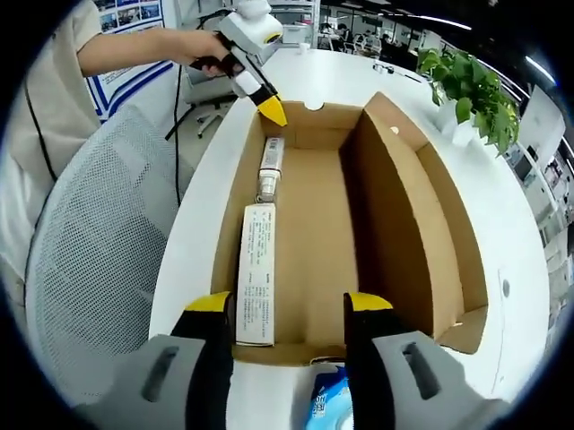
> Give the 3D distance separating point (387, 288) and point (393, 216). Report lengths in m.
Approximately 0.072 m.
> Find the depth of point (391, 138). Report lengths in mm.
Approximately 222 mm.
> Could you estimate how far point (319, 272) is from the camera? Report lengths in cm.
Approximately 19.6 cm.
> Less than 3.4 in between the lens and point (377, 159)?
No.
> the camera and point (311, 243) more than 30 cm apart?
No.
